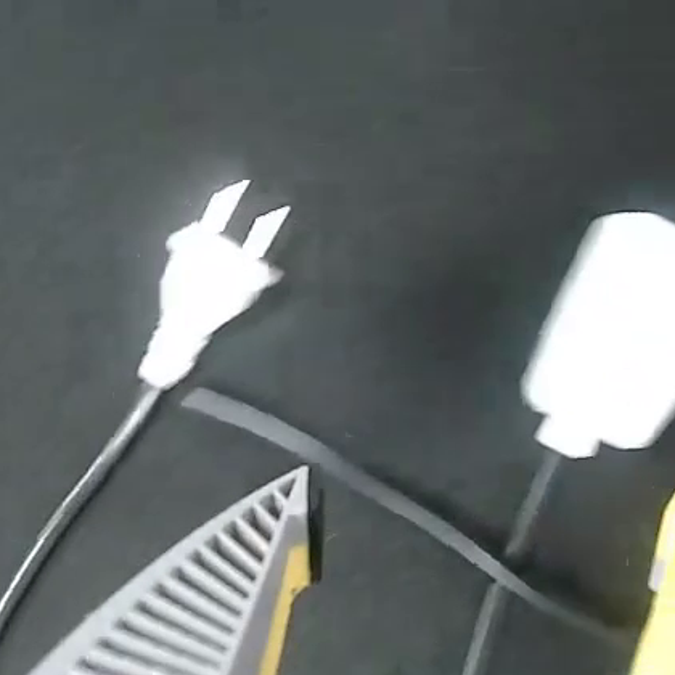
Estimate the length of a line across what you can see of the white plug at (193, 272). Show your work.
True size ≈ 2.6 cm
Opposite edges: (167, 247), (237, 314)
Size in pixels = √((237 − 167)² + (314 − 247)²) = 97 px
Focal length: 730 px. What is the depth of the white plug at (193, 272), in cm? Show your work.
Depth = focal length × true size / size in pixels = 730 × 2.6 / 97 = 19.6 cm
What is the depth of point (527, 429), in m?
0.19
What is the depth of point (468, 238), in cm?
18.9
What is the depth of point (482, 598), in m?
0.19
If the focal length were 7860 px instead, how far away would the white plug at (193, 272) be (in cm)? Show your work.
Depth = focal length × true size / size in pixels = 7860 × 2.6 / 97 = 210.7 cm
